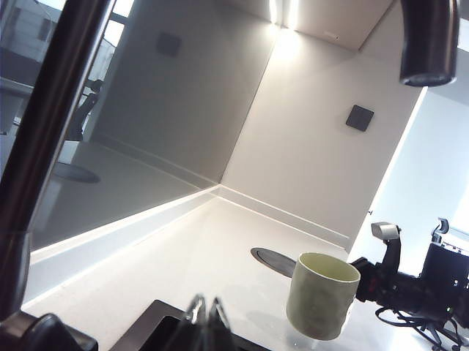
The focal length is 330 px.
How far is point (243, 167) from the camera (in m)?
1.41
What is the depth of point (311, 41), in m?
1.34
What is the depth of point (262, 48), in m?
1.22
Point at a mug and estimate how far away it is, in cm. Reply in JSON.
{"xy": [325, 281], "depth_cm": 44.2}
